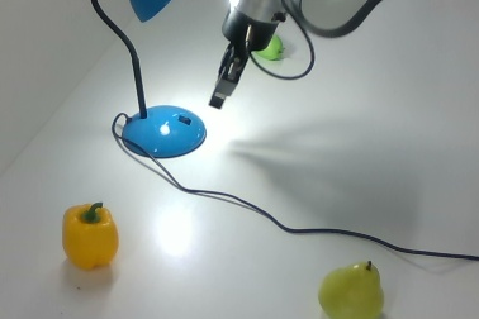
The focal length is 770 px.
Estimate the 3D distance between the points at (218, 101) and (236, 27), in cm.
14.3
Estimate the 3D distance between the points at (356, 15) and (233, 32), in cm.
21.6
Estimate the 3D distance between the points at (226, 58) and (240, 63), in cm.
3.4
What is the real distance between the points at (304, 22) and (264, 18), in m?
0.12
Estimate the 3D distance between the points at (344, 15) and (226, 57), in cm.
25.0
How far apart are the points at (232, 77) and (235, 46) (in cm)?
4.5
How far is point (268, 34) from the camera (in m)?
1.10
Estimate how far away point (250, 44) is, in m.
1.11
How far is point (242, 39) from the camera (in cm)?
110.3
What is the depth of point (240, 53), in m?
1.12
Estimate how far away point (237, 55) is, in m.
1.12
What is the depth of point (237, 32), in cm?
110.0
